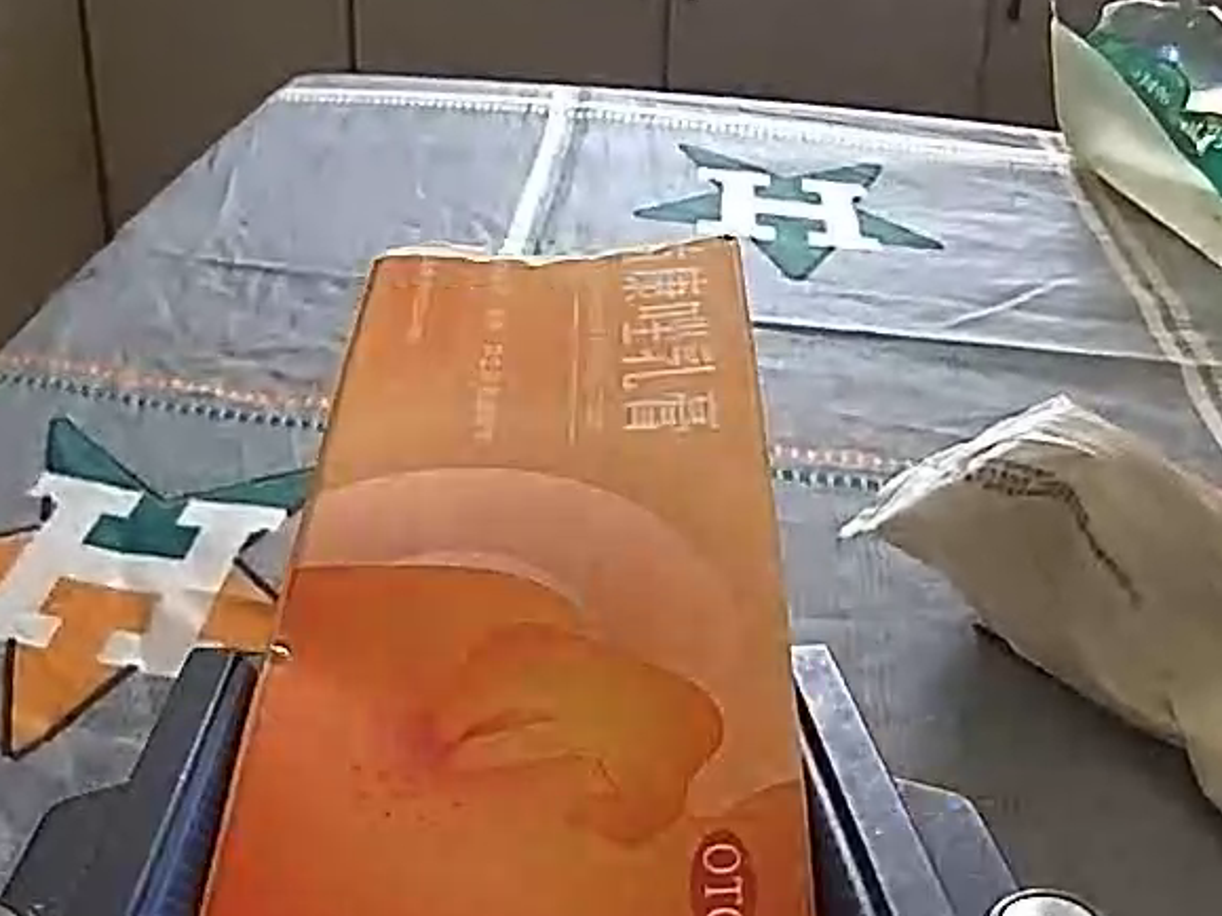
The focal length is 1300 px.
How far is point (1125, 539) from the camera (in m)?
0.22
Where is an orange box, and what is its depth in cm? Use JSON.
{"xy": [516, 868], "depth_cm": 9.1}
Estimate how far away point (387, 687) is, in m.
0.11
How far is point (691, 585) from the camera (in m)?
0.11
